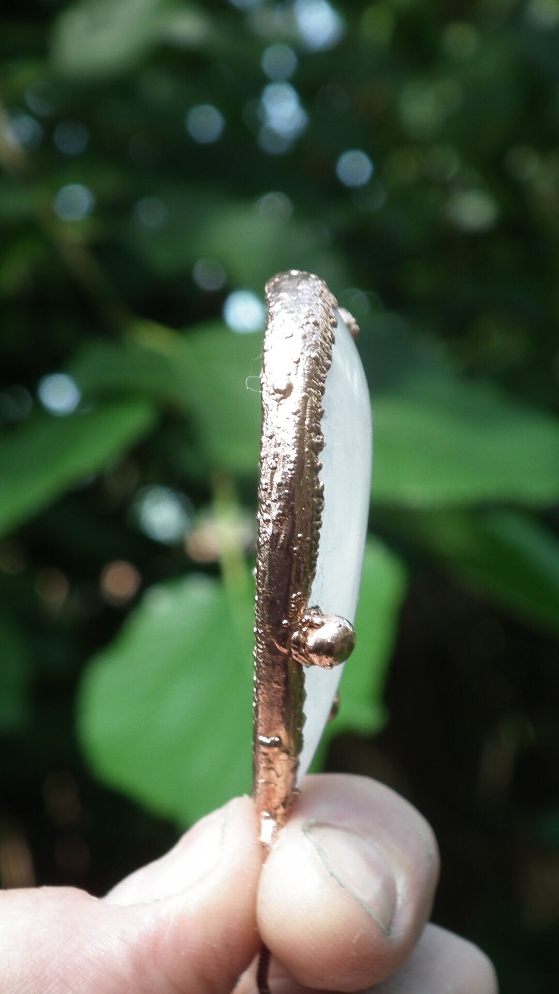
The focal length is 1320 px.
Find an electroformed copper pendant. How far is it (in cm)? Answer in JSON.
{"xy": [304, 529], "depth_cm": 12.7}
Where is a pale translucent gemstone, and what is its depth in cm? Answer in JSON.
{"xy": [337, 518], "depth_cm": 13.3}
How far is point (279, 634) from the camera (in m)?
0.129
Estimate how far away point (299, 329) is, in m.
0.129
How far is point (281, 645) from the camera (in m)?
0.129
